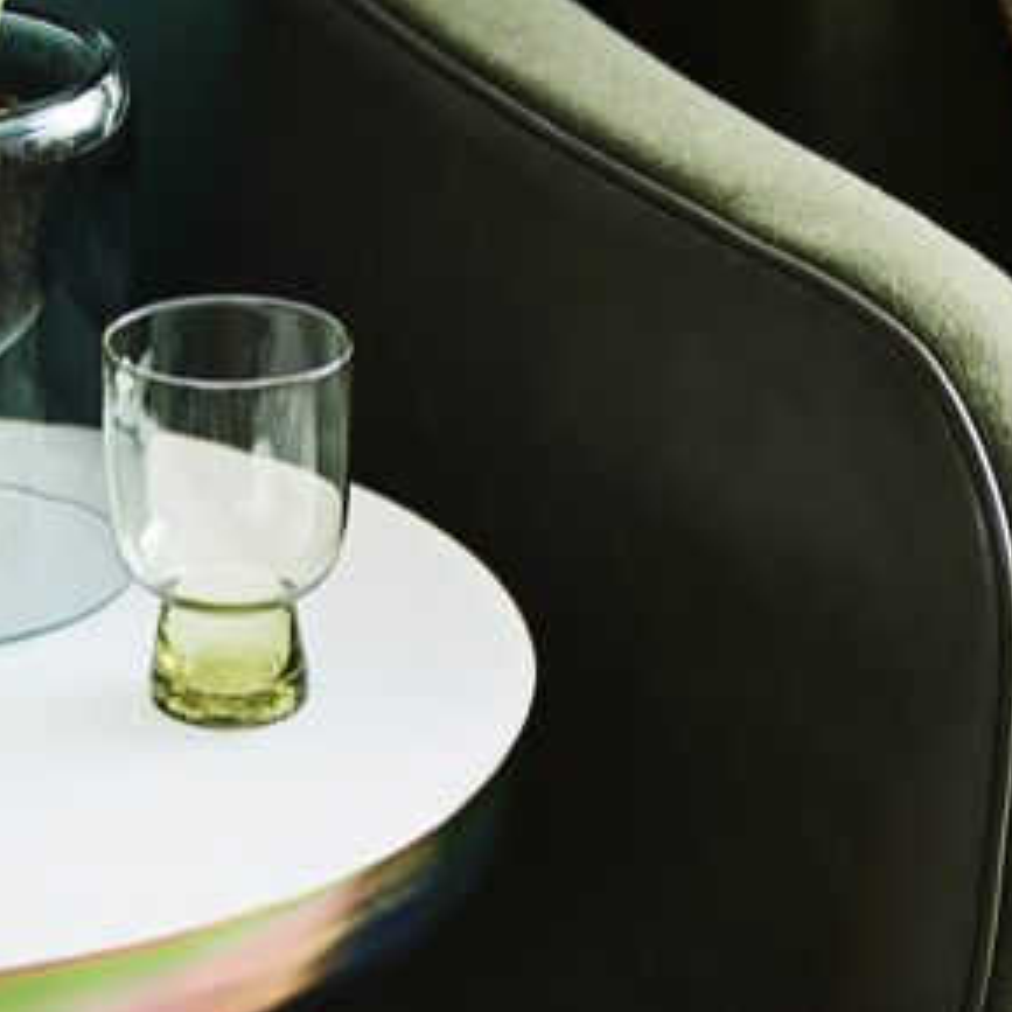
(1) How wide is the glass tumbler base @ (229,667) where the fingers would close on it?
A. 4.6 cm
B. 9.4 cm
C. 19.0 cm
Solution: A
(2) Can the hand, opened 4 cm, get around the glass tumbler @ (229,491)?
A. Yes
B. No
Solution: B
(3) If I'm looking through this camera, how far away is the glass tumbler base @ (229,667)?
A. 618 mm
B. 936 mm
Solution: B
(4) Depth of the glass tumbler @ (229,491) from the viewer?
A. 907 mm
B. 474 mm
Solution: A
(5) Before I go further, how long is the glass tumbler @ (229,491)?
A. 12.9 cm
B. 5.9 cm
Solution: A
